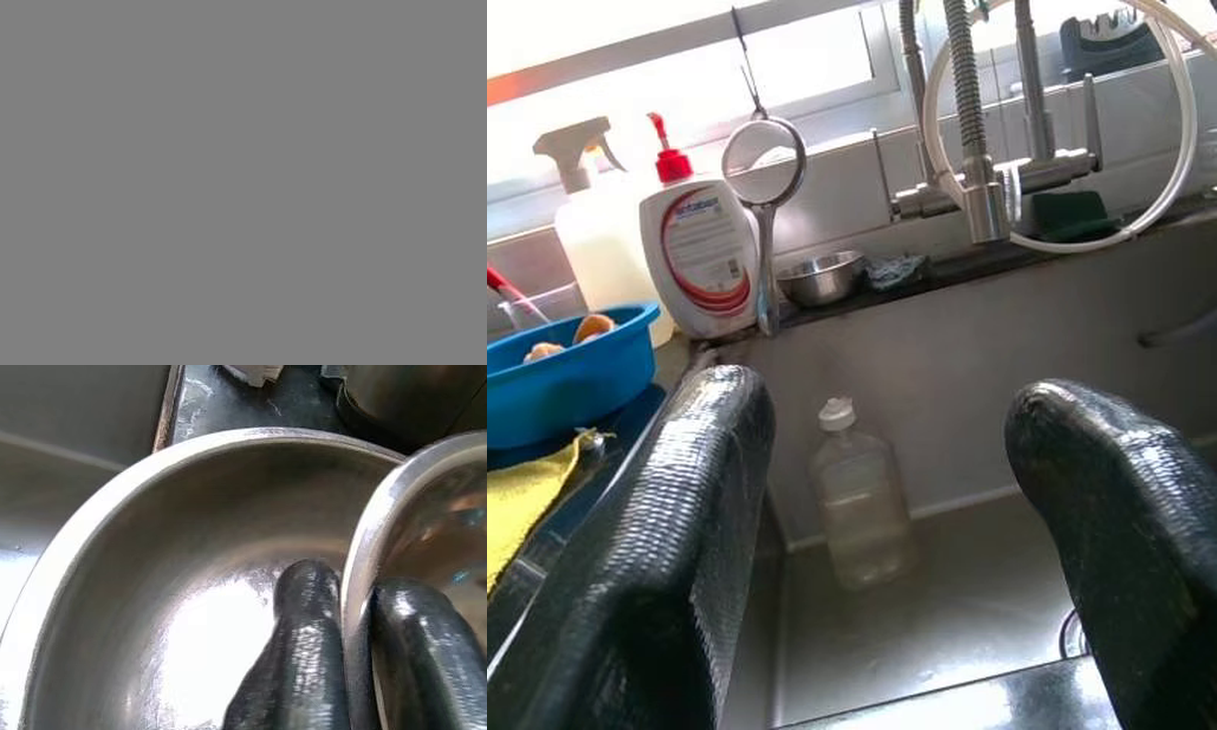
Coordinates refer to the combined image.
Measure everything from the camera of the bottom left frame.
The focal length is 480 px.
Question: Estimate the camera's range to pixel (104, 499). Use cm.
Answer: I'd say 11.2cm.

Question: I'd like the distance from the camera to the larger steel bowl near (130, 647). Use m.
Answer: Estimated at 0.112m.

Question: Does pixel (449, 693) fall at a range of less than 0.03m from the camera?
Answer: nope

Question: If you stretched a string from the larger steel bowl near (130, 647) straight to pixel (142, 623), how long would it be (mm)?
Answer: That's roughly 7mm.

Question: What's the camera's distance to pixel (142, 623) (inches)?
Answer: It's about 4.6in away.

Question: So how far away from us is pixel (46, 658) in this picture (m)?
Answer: Roughly 0.091m.

